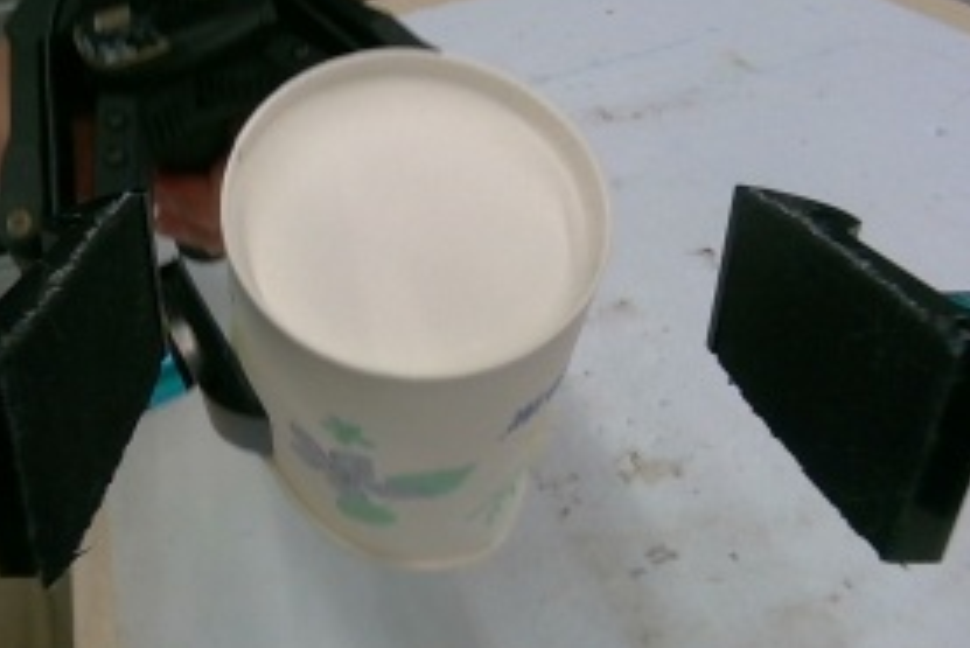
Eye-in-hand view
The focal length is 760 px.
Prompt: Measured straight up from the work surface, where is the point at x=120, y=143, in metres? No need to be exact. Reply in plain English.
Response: Its height is 0.14 m.

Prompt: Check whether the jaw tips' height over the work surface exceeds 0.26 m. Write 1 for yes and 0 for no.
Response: 0

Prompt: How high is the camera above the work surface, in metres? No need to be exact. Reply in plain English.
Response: It's 0.22 m up.

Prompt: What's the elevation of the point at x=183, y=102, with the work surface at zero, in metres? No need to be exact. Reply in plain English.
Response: It's 0.14 m up.

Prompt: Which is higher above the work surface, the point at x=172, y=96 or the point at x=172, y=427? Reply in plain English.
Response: The point at x=172, y=96 is higher.

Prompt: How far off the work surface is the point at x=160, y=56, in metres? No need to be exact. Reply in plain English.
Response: Its height is 0.15 m.

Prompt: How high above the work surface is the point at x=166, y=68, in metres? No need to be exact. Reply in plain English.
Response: It's 0.15 m up.

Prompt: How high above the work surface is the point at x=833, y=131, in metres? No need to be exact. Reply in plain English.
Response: Its height is 0.00 m.

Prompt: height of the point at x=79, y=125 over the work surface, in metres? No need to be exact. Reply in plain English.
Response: It's 0.14 m up.

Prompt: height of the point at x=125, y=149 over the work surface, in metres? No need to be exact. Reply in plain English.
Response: It's 0.14 m up.

